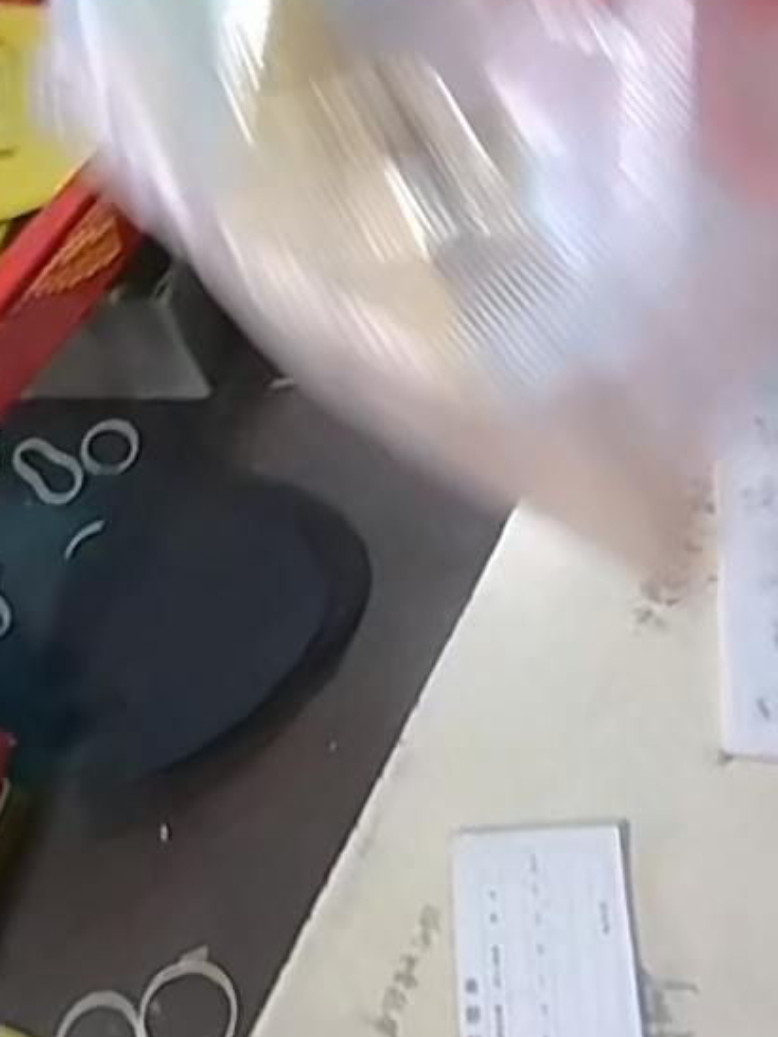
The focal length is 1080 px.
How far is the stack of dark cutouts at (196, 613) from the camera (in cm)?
70.7
